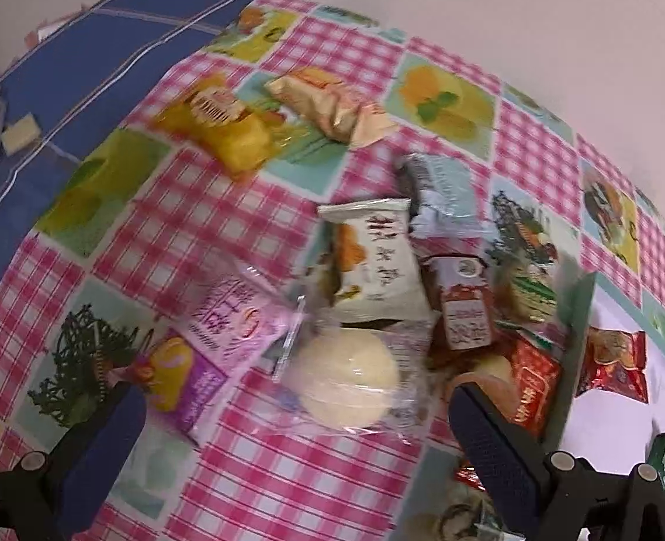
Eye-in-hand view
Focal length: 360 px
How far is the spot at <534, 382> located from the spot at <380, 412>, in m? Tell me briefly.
Straight line: 0.132 m.
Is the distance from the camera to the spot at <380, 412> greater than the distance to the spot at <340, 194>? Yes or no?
No.
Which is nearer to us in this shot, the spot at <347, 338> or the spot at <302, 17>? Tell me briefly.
The spot at <347, 338>.
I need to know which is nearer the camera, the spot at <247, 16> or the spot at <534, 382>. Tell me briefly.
The spot at <534, 382> is closest.
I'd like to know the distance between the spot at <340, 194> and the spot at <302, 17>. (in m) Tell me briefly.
I get 0.262 m.
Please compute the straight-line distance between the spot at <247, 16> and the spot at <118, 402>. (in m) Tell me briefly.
Straight line: 0.432 m.
